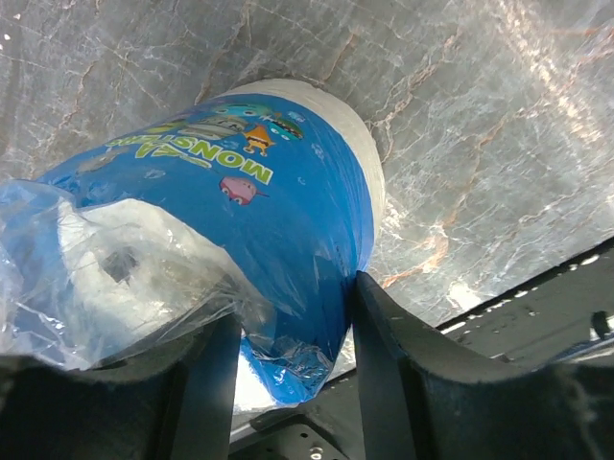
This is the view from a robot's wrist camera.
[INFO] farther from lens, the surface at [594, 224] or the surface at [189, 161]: the surface at [594, 224]
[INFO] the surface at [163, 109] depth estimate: 22.2 centimeters
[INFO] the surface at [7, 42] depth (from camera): 21.3 centimeters
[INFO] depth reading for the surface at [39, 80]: 22.1 centimeters
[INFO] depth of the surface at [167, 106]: 22.1 centimeters
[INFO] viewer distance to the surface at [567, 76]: 19.2 centimeters
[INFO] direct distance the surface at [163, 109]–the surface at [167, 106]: 0.3 centimeters
